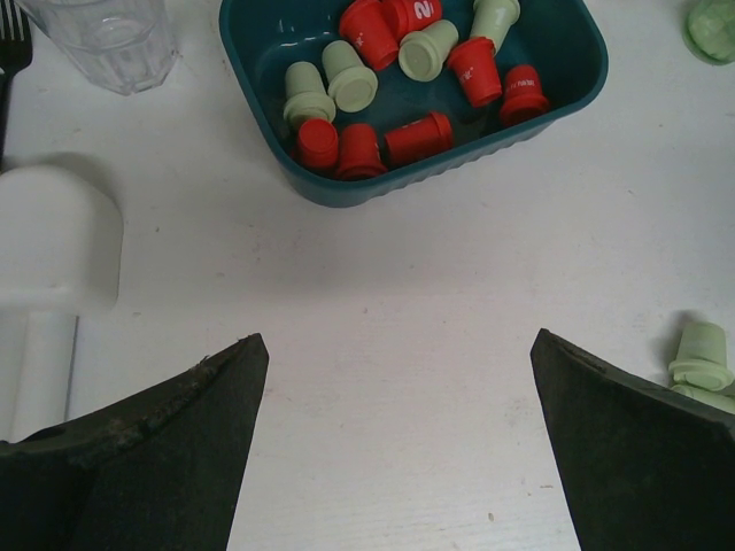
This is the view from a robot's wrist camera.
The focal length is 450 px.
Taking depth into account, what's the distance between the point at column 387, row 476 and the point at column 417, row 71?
28.9 cm
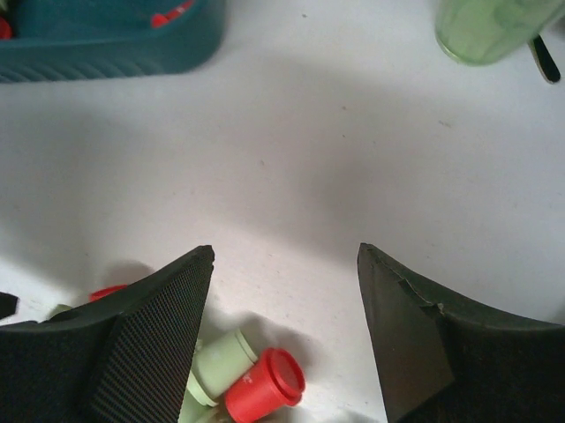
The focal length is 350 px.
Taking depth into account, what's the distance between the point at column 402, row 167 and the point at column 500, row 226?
7.7 cm
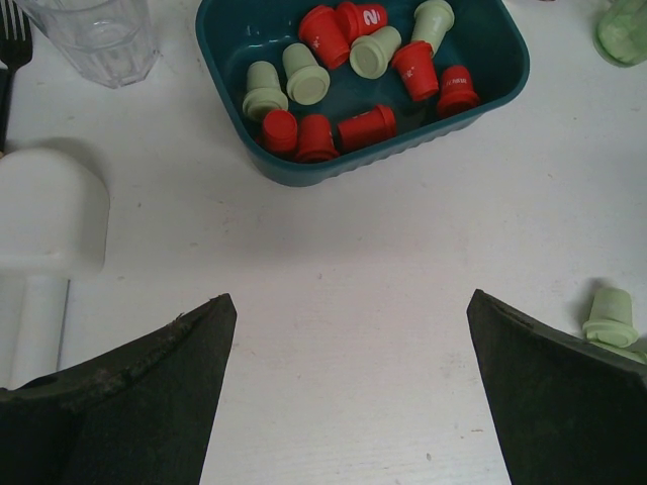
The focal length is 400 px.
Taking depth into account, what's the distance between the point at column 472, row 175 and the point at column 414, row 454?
23.7 cm
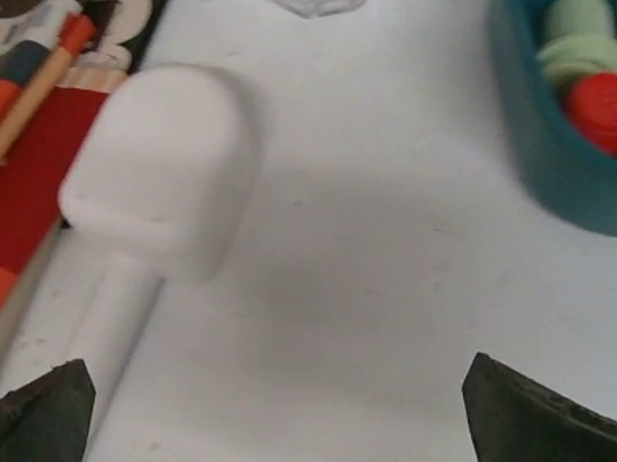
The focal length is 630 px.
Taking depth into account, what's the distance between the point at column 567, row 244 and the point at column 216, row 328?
14.9 cm
